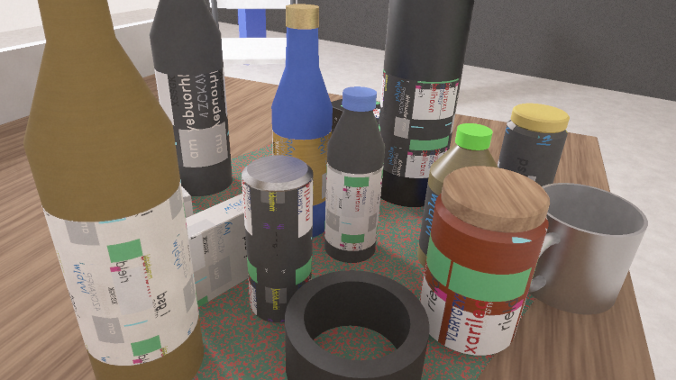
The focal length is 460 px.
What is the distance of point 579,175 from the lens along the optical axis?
653 mm

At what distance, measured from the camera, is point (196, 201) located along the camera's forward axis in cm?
54.9

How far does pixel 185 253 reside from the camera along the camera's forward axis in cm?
29.5

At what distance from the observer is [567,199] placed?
1.486ft

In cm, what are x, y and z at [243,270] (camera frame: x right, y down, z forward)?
(-8.7, 7.4, 42.4)

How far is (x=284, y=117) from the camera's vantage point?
0.43 m

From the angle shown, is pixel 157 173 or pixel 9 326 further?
pixel 9 326

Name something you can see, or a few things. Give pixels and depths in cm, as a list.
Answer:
- bottle (354, 179): 41.2 cm
- jar (534, 141): 50.1 cm
- mug (583, 256): 38.3 cm

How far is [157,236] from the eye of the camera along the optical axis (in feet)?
0.87

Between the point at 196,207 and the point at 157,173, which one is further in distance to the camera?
the point at 196,207

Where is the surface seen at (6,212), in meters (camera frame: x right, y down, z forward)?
(-0.374, 0.025, 0.513)

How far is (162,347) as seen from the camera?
30.0cm

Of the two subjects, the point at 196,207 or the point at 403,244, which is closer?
the point at 403,244

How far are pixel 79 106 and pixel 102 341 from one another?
5.96 inches

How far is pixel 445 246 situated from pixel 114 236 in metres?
0.22

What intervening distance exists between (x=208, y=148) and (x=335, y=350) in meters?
0.29

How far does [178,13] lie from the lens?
464 mm

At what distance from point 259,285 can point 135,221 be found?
0.14 meters
